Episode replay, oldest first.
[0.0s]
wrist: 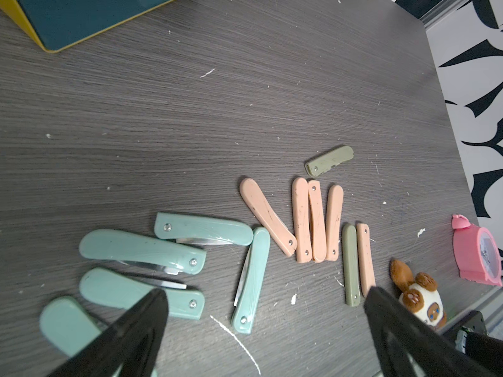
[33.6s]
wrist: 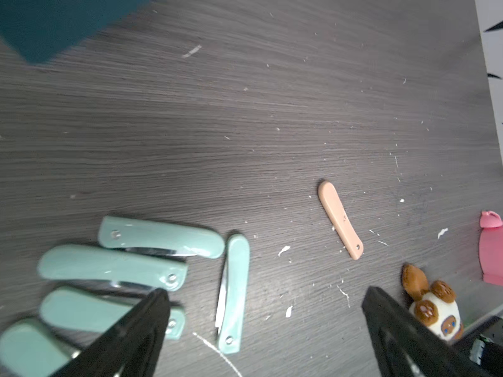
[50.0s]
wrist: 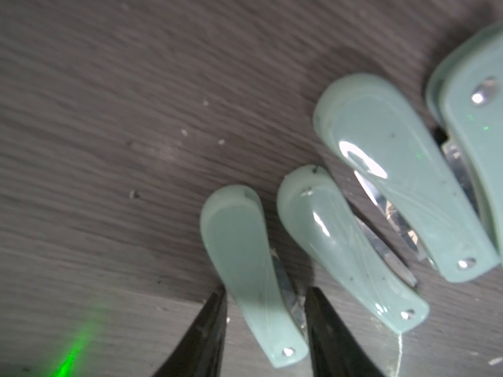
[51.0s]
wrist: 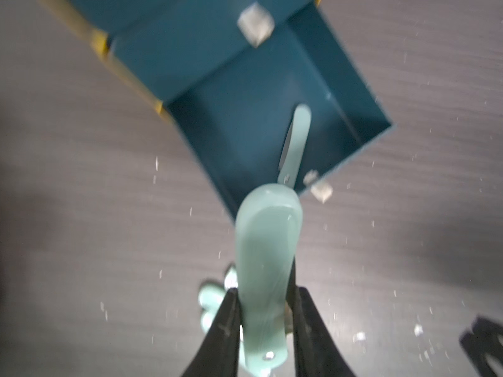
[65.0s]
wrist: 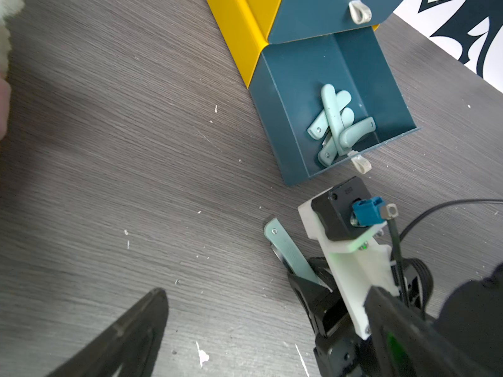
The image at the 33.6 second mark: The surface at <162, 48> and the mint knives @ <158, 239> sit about 165 millimeters from each other.
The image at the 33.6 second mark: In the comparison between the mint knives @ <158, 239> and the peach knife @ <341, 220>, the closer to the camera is the mint knives.
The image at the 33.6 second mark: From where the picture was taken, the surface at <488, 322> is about 354 millimeters away.
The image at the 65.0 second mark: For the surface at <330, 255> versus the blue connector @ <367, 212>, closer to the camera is the blue connector @ <367, 212>.
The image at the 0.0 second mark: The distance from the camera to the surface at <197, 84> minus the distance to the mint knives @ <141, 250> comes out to 60 millimeters.
